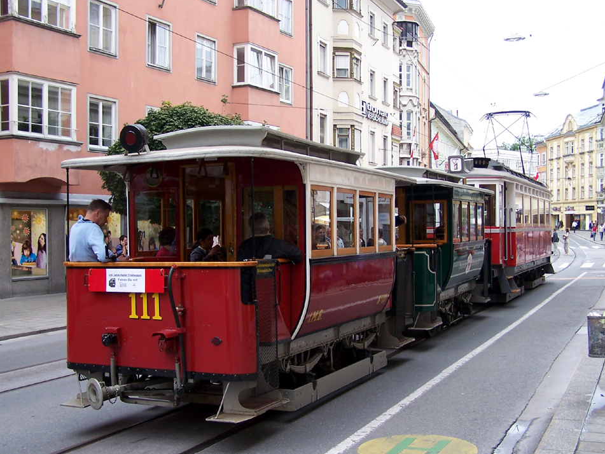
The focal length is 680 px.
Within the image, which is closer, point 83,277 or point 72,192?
point 83,277

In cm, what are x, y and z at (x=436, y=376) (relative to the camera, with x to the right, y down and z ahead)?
(180, 201, 904)

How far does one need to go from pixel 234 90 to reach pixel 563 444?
73.7ft

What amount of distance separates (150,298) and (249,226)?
128cm

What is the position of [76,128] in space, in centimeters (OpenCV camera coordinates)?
(-659, -287, 1979)

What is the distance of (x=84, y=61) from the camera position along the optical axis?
20.4m

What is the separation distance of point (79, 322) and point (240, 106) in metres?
20.7

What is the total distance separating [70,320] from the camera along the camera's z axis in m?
6.46

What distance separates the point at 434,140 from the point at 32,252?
2403 cm

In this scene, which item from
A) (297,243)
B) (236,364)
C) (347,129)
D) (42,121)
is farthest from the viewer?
(347,129)

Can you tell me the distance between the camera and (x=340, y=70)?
35.8 m

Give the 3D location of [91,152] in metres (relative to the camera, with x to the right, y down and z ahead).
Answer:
(-6.37, -2.24, 20.50)

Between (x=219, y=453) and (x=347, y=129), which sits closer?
(x=219, y=453)

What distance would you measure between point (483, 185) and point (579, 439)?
12054mm

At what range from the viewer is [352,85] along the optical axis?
35893 millimetres

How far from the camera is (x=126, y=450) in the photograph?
5874 mm

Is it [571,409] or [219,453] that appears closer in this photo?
[219,453]

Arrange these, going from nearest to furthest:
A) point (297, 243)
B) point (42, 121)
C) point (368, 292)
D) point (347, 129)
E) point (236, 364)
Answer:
1. point (236, 364)
2. point (297, 243)
3. point (368, 292)
4. point (42, 121)
5. point (347, 129)

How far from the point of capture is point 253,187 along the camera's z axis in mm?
6445

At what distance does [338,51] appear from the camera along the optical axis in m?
35.6

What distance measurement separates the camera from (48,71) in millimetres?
18656

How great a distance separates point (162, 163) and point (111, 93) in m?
15.2

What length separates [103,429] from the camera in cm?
653
